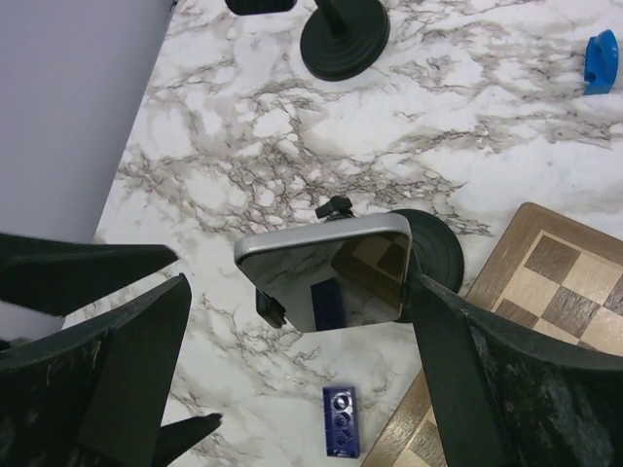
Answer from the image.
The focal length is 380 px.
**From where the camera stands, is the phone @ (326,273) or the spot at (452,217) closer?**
Pretty sure it's the phone @ (326,273).

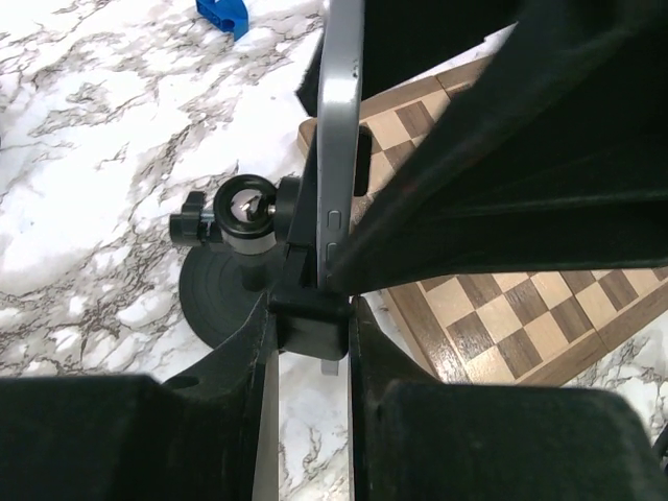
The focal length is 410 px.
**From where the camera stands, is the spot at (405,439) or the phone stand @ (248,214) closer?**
Pretty sure it's the spot at (405,439).

